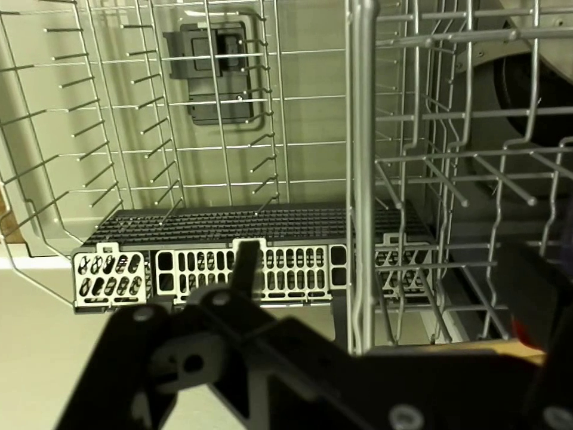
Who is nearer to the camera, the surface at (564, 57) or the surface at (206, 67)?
surface at (564, 57)
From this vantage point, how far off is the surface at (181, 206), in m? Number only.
0.740
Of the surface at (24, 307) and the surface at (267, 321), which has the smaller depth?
surface at (267, 321)
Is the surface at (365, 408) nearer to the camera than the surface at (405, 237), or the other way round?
surface at (365, 408)
